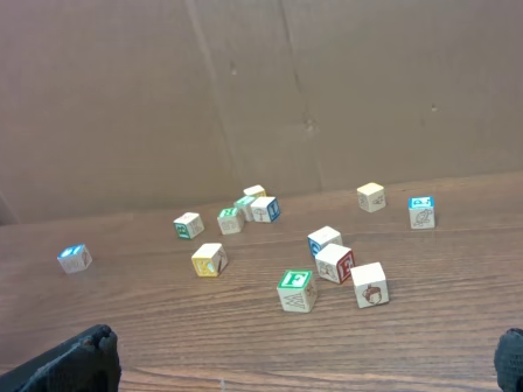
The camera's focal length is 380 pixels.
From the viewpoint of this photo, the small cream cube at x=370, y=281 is 0.363 m away.
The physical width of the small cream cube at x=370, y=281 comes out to 0.029 m.
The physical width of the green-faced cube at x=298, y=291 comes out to 0.039 m.
